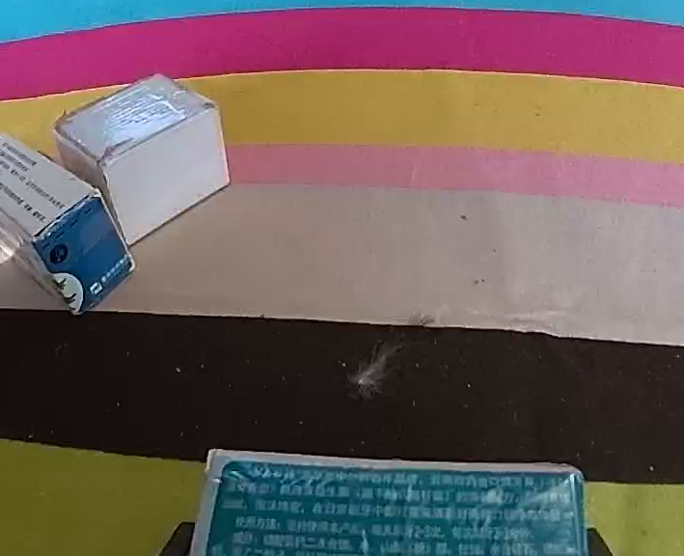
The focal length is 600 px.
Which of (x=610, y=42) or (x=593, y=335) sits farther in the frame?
(x=610, y=42)

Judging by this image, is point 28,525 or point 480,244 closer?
point 28,525

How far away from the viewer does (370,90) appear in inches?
9.06

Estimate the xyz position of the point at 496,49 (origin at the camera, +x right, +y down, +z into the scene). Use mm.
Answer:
(63, -100, 237)

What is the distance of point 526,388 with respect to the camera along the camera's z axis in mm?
143

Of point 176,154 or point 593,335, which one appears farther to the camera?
point 176,154

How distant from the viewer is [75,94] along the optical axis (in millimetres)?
251

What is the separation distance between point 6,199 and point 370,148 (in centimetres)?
12.3

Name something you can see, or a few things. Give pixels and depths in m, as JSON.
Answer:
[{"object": "teal box", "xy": [390, 535], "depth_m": 0.086}]

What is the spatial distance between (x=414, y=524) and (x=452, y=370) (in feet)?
0.213

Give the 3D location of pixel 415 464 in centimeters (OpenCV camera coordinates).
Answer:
(1.2, 3.1, 9.4)

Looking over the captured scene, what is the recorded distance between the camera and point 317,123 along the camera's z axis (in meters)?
0.221

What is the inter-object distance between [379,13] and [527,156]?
10.6cm

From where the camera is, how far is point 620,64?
226mm

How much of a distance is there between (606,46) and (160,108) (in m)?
0.186

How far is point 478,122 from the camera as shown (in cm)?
21.5

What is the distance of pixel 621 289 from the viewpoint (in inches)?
6.47

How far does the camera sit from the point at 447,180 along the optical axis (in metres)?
0.198
